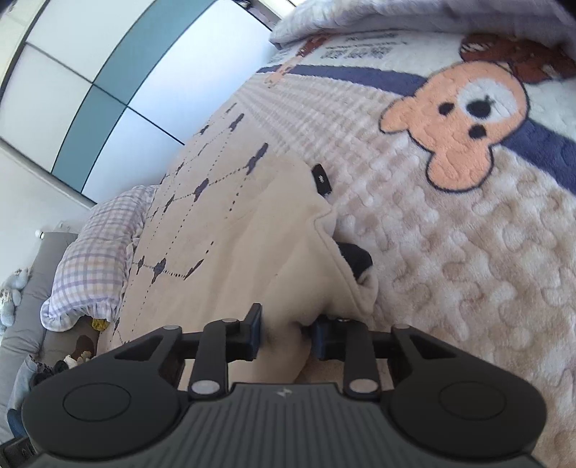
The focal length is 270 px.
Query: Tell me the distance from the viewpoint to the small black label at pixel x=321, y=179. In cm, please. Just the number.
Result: 22.3
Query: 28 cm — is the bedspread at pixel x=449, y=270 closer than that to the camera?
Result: yes
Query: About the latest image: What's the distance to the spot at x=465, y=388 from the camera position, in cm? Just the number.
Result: 4.7
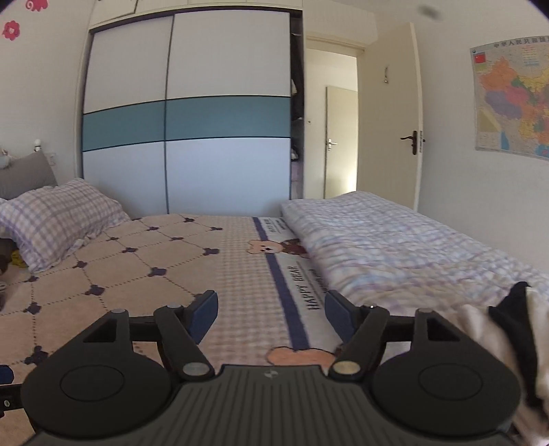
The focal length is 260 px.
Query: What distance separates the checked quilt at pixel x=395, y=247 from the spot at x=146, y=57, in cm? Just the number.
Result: 192.1
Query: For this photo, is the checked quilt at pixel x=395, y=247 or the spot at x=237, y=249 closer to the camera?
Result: checked quilt at pixel x=395, y=247
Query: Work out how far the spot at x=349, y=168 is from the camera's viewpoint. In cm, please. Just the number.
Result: 358.0
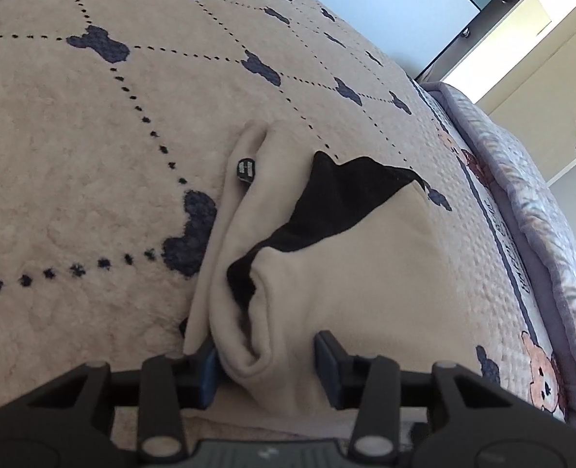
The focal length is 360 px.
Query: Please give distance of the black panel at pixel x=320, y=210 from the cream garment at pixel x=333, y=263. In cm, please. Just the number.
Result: 4.2
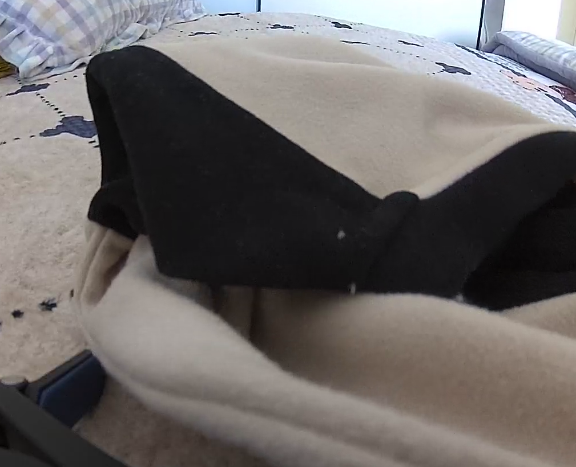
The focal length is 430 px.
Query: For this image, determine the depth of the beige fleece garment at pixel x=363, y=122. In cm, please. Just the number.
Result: 11.8
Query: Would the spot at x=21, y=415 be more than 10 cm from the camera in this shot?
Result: no
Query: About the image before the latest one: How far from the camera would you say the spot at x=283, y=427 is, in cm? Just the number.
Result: 14.1
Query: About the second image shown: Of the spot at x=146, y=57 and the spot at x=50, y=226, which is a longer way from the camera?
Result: spot at x=146, y=57
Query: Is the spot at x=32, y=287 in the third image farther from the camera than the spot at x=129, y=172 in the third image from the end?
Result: no
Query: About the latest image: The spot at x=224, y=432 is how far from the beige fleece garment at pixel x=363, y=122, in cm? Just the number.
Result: 9.0
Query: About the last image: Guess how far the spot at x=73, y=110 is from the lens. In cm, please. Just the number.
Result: 36.6
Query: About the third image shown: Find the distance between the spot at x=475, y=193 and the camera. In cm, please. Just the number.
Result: 67.3
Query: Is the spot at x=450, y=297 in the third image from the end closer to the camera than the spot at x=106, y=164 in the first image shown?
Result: yes
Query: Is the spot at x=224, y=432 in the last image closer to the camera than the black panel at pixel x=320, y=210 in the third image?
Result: yes
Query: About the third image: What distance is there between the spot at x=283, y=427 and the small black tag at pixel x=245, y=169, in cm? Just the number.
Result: 15.5
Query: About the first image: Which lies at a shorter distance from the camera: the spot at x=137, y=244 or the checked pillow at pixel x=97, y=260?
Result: checked pillow at pixel x=97, y=260
